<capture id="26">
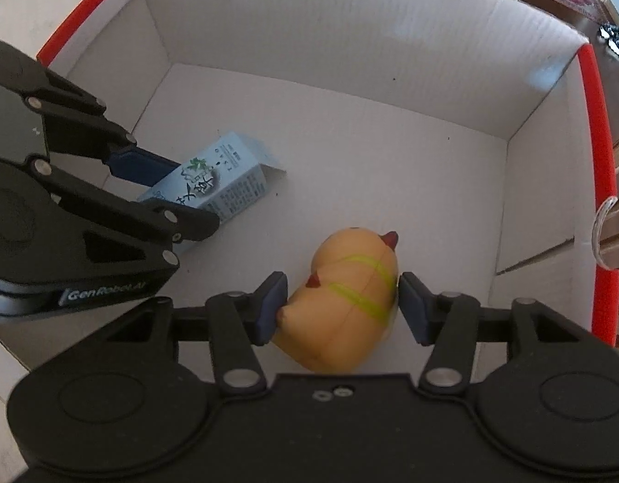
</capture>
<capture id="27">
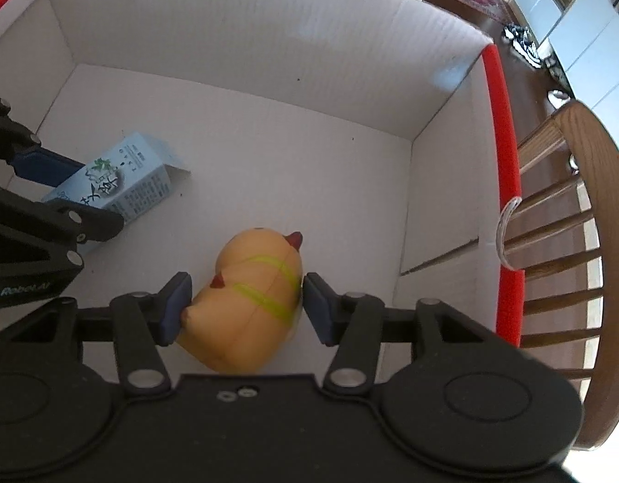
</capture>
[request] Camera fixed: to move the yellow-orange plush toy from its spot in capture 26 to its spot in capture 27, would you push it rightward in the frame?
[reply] no
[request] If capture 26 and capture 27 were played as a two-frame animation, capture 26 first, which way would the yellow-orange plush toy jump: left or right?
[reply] left
